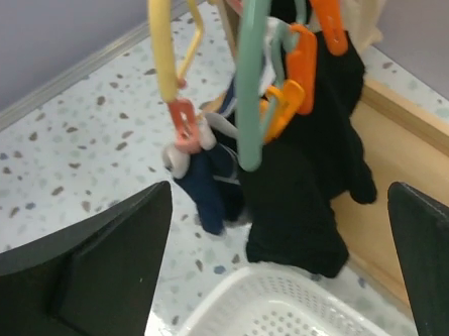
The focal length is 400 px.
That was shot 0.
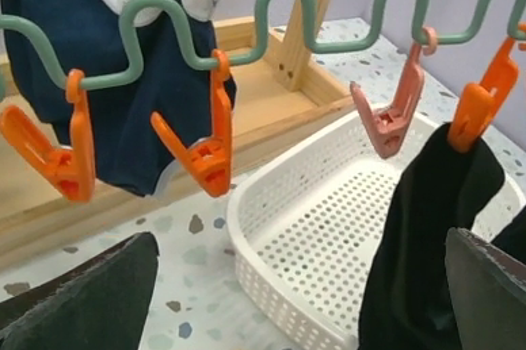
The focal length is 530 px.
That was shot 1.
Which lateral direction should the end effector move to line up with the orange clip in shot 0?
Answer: right
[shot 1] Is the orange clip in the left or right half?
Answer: left
